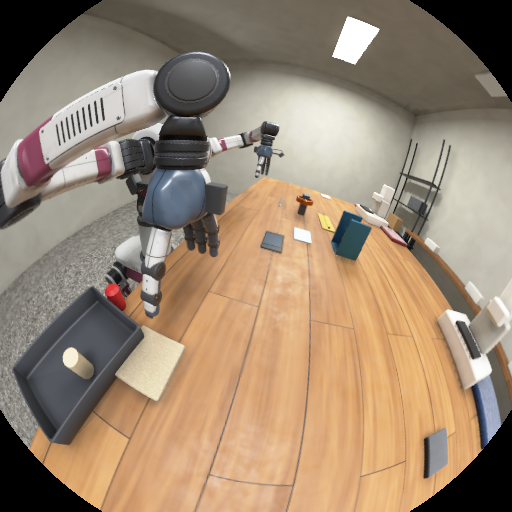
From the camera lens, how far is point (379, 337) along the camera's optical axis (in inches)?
14.92

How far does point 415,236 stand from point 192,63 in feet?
9.918

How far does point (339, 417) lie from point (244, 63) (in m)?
4.826

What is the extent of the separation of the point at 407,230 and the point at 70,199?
496.0cm

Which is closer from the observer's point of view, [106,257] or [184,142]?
[184,142]

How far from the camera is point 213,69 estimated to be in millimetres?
90

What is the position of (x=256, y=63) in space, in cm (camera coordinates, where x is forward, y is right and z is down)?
(219.4, 1.0, -401.4)

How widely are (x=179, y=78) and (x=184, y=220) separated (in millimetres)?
136

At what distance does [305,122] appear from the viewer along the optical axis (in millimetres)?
2803

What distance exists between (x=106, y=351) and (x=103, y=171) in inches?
14.80

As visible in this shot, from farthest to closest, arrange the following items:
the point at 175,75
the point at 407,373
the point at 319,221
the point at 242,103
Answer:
the point at 242,103
the point at 319,221
the point at 407,373
the point at 175,75

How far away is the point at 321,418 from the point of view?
8.29 inches

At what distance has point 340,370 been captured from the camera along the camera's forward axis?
0.298 metres

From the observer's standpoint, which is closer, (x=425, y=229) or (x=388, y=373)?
(x=388, y=373)

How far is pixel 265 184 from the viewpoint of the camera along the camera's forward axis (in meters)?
1.598

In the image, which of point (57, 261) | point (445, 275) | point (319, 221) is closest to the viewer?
point (319, 221)

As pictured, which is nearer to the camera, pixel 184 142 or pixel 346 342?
pixel 184 142

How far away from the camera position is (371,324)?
417mm

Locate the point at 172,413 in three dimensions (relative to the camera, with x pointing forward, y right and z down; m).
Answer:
(0.184, -0.132, 0.248)

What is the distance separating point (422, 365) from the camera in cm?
29.0

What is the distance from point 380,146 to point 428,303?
12.263 ft

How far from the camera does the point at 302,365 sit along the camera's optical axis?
0.304 meters

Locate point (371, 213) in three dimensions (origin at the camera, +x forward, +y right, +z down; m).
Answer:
(1.345, 1.030, -0.379)
